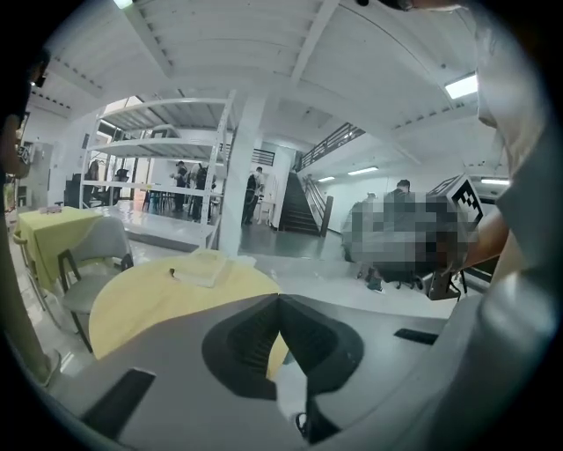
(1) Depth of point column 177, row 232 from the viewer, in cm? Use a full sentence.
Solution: The distance between the lens and point column 177, row 232 is 108.4 cm.
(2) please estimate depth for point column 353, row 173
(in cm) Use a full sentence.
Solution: The camera is separated from point column 353, row 173 by 400.2 cm.
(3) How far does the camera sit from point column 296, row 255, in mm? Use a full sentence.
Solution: Measured from the camera, point column 296, row 255 is 2003 mm away.
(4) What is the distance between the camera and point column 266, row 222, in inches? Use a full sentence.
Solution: Relative to the camera, point column 266, row 222 sits at a depth of 176.1 in.
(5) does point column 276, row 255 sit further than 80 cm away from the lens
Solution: yes
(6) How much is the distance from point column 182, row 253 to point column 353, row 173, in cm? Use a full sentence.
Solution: The 3D distance between point column 182, row 253 and point column 353, row 173 comes to 499.0 cm.
